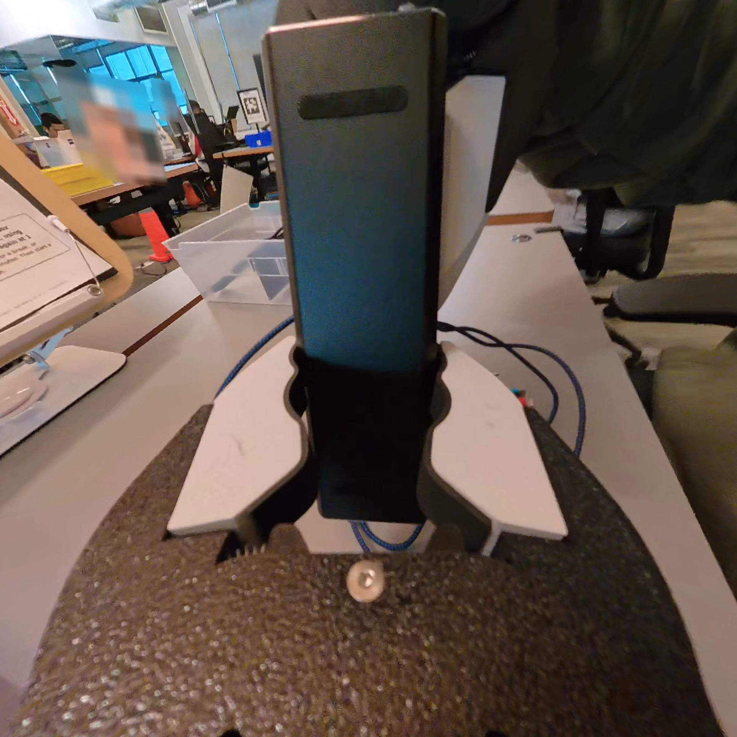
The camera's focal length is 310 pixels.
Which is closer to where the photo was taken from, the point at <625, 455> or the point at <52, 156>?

point at <625, 455>

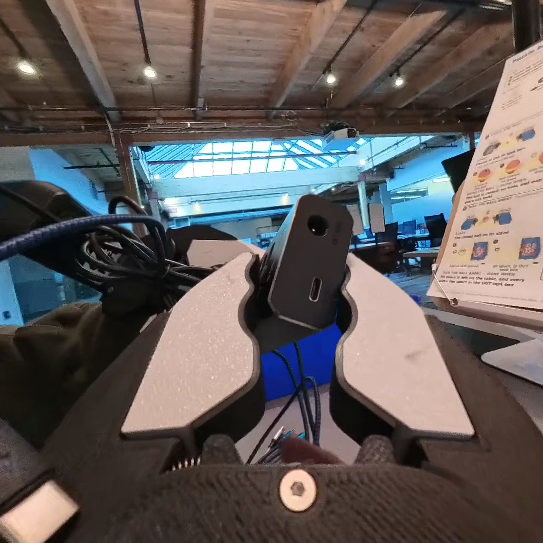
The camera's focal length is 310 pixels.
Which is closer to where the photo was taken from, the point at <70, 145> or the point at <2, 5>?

point at <2, 5>

